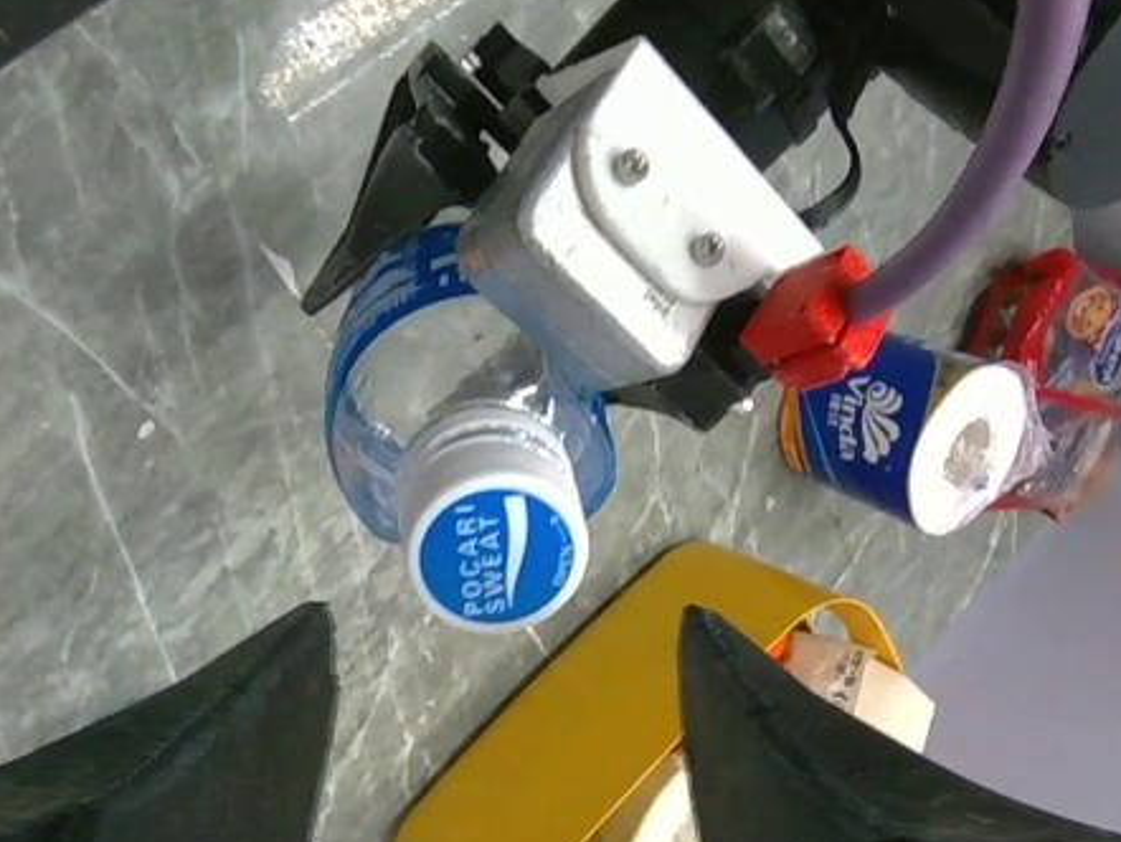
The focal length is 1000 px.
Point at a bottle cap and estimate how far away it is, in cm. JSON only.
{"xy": [495, 523], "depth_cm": 15.6}
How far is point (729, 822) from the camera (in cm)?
10.7
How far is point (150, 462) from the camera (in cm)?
42.0
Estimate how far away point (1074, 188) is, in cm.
19.7
